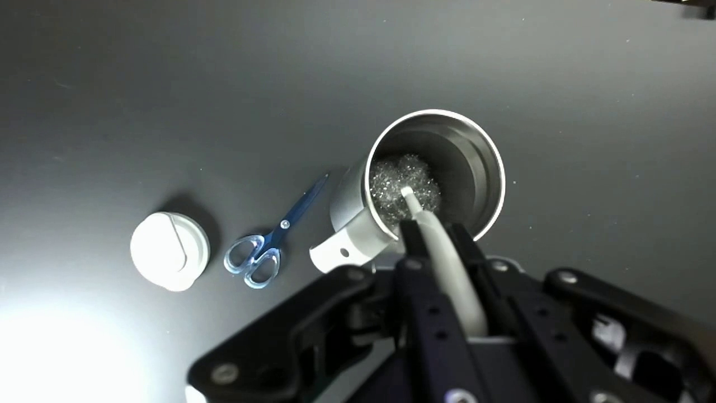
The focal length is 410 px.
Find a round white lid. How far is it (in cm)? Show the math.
Position in the image: (170, 241)
Endpoints: (134, 231), (204, 267)
Apparent size = √((204 - 134)² + (267 - 231)²) = 79 px
Actual size ≈ 8.7 cm
Distance from the camera = focal length · actual size / apparent size = 410 · 8.7 / 79 = 45.2 cm
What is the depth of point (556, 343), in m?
0.087
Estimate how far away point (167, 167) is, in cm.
46.5
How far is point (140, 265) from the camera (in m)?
0.473
